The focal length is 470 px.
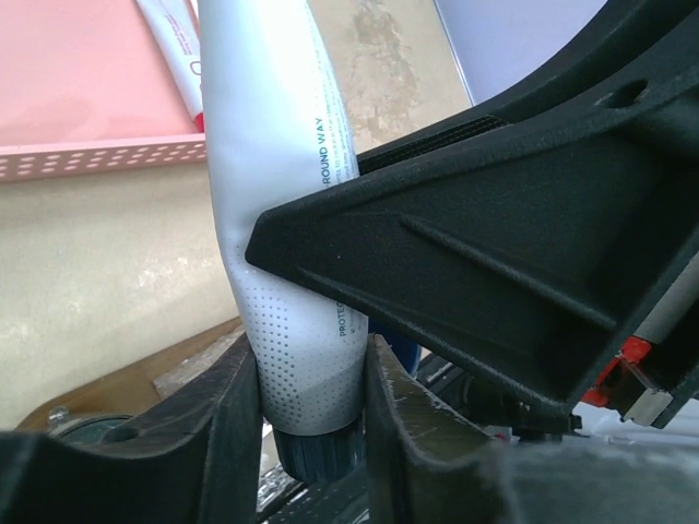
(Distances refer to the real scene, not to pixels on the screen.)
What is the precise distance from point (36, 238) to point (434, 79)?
53.6 centimetres

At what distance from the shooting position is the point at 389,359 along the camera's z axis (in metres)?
0.116

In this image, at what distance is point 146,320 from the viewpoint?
1.237ft

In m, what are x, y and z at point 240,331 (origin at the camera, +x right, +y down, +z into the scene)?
(-0.093, 0.059, 0.402)

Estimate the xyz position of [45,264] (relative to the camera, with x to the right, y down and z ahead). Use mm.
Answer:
(-224, 2, 340)

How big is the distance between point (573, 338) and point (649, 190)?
0.034 metres

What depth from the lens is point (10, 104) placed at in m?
0.343

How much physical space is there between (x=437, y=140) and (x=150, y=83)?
37.5 cm

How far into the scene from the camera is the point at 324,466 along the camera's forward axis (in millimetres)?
124

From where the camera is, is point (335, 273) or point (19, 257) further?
point (19, 257)

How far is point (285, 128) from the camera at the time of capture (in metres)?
0.101

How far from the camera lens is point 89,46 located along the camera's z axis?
384 millimetres

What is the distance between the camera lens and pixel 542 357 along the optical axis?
0.106 m

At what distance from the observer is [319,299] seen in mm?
114

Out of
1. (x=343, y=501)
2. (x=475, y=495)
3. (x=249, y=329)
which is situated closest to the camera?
(x=475, y=495)

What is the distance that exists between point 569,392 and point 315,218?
6.6 centimetres

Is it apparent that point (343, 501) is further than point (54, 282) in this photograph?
Yes

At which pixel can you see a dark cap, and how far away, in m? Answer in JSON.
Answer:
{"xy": [315, 453], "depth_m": 0.123}
